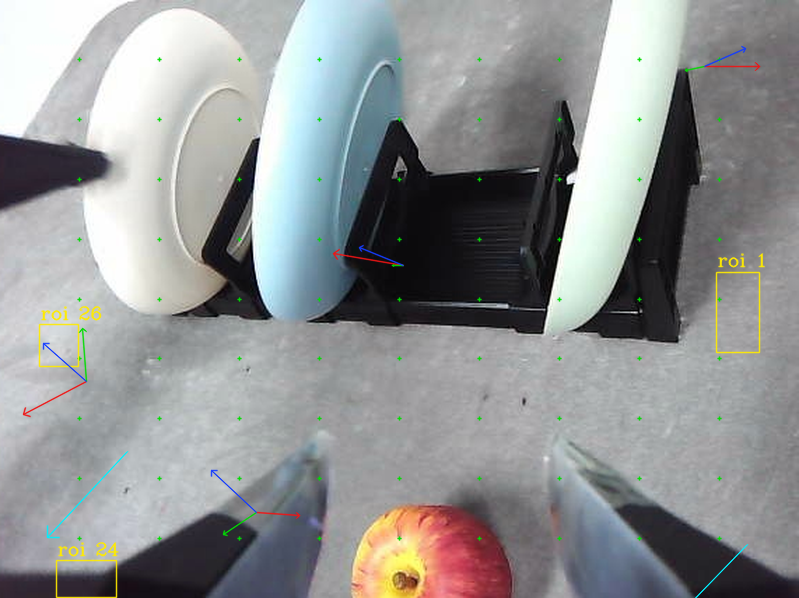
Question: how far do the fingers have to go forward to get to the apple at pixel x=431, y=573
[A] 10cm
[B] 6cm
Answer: A

